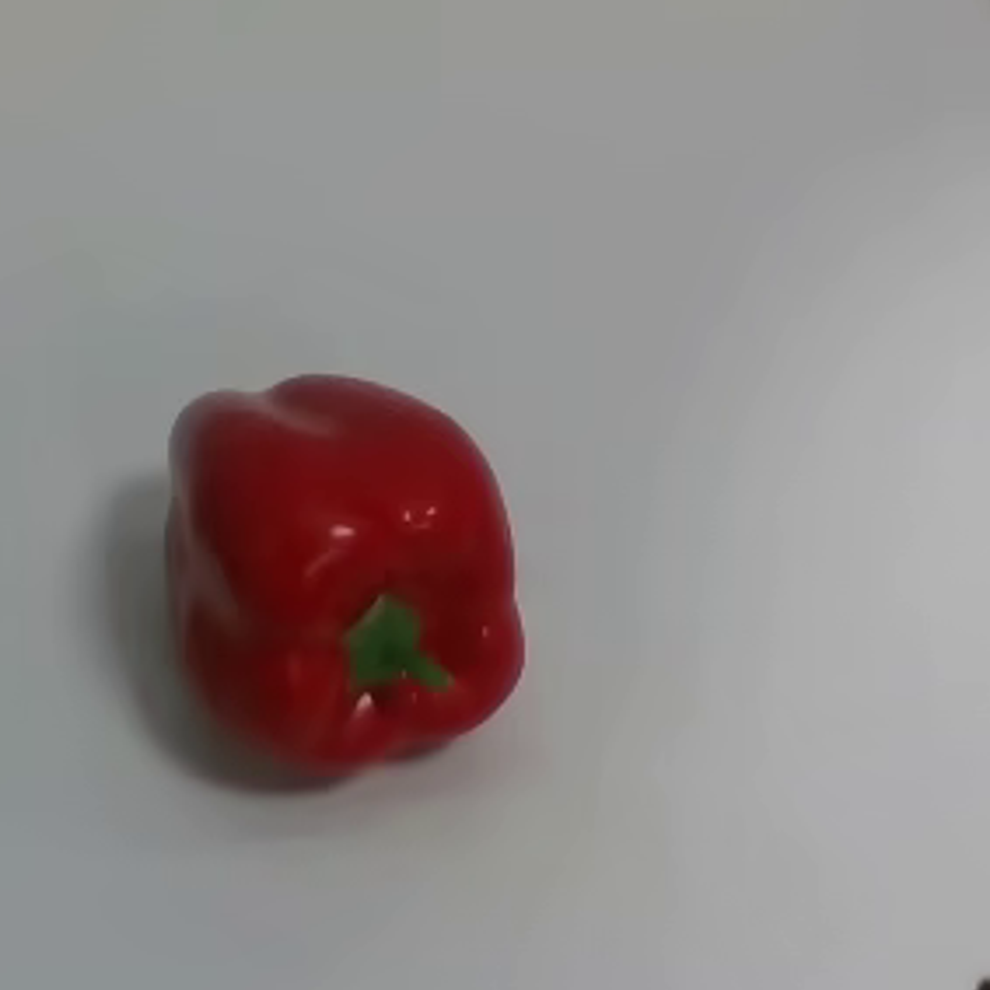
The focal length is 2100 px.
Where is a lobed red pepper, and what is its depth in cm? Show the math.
Location: (344, 624)
Opposite edges: (316, 375), (365, 764)
Size in pixels = √((365 - 316)² + (764 - 375)²) = 392 px
Physical size ≈ 8.6 cm
Distance = focal length × physical size / size in pixels = 2100 × 8.6 / 392 = 46.1 cm
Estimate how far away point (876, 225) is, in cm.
57.3
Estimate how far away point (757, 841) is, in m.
0.447
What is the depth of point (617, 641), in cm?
48.1
